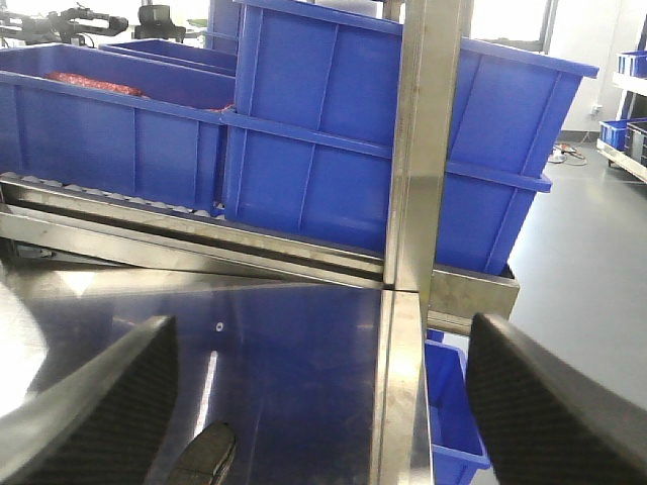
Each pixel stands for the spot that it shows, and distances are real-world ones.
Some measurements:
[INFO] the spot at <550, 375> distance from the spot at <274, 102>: 26.2 inches.
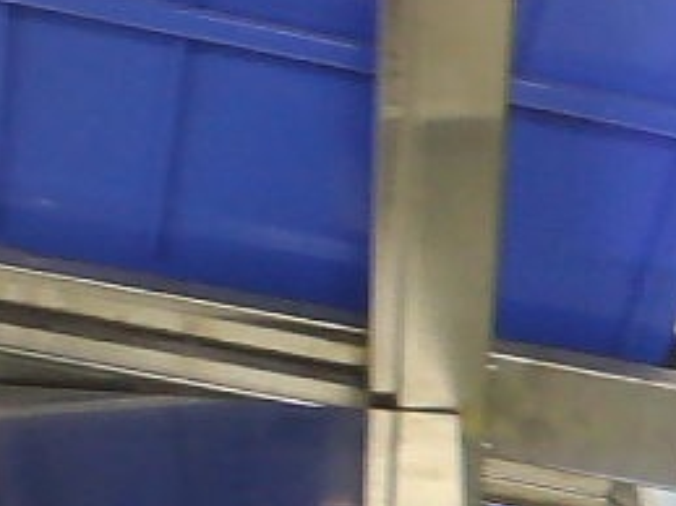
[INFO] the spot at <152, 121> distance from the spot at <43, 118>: 2.6 inches.
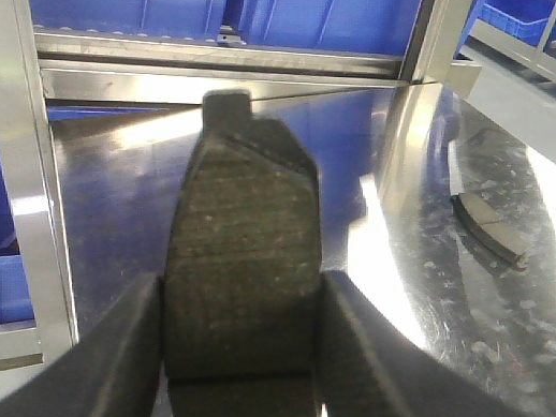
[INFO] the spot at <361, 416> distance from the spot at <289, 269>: 1.2 inches.
